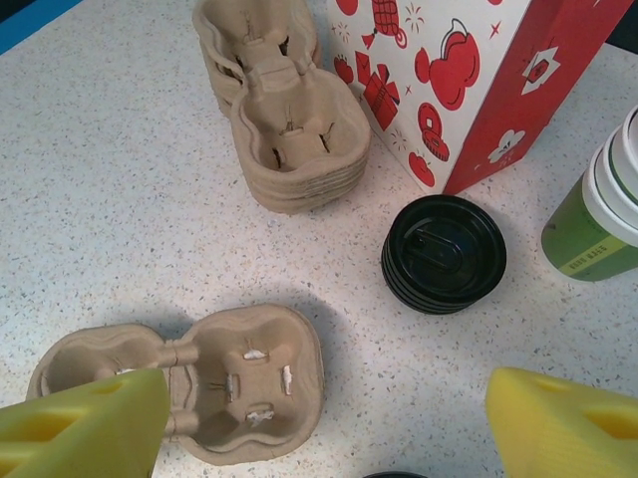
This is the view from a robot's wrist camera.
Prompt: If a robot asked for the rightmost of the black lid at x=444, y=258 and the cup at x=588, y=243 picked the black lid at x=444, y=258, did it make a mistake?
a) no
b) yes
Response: b) yes

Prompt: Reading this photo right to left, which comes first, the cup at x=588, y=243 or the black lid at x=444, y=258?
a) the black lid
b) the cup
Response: b) the cup

